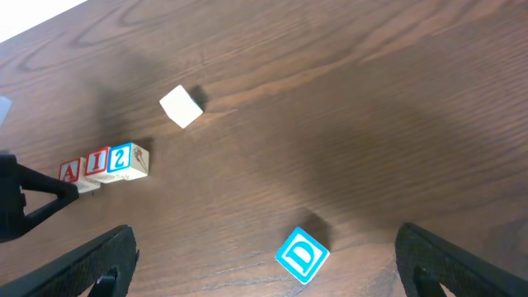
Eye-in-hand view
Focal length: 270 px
**Question:** Tell me the sideways distance I'd have to cover to line up with the picture block at column 127, row 155. Answer in millimetres. Number only. Use signs: + is right.
**Answer:** -142

**Question:** Measured only along the gripper's pointing direction, how far away from the fingertips is the picture block at column 127, row 155, in millimetres? Number only.
**Answer:** 178

